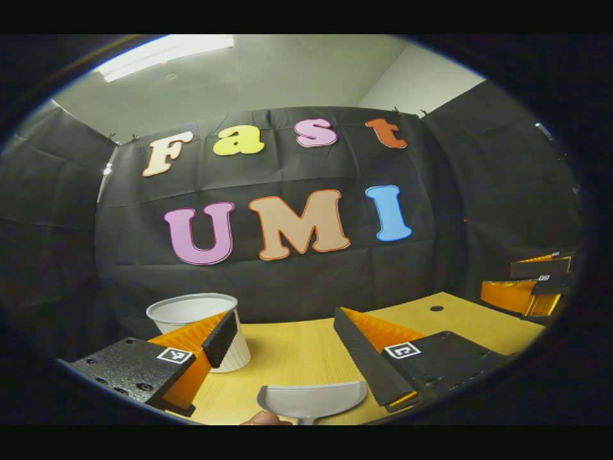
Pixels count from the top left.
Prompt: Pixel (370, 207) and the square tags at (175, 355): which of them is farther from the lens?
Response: Pixel (370, 207).

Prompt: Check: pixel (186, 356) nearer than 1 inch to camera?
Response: No.

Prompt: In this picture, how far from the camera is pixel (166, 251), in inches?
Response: 23.1 inches.

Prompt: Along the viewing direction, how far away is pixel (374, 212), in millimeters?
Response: 672 millimeters.

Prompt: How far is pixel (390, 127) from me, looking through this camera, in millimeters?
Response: 715 millimeters.

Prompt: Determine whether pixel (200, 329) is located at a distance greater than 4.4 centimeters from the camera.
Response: Yes.

